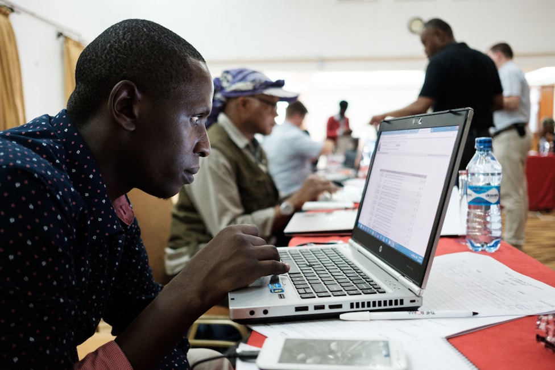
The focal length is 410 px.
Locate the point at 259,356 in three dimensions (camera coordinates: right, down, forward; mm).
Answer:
(-20, 195, 465)

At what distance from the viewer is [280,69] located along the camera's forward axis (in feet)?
20.2

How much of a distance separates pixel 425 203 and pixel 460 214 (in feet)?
1.86

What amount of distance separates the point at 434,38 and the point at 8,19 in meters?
3.59

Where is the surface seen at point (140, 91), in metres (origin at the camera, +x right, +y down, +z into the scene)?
(-0.22, -0.15, 0.66)

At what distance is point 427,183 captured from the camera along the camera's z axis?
72 cm

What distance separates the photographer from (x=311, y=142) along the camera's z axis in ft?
9.87

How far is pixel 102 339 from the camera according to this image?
1215 mm

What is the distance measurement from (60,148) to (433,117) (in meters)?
0.65

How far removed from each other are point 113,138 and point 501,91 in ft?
7.37

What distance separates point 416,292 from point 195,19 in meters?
6.28

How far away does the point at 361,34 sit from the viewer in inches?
237

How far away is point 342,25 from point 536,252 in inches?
161

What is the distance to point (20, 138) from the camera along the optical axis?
1.88 ft

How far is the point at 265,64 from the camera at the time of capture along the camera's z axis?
6129 mm

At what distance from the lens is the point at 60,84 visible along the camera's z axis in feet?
15.3

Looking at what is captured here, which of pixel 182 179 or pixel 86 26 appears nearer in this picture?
pixel 182 179

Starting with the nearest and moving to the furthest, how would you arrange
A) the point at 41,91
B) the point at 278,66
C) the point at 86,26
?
the point at 41,91 < the point at 86,26 < the point at 278,66

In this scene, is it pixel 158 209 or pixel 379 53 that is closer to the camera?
pixel 158 209

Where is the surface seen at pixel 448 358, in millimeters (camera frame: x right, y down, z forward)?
(213, 216, 507)

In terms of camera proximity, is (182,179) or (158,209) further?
(158,209)

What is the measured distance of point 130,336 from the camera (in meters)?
0.61

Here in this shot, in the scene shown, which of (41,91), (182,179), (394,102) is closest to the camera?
(182,179)
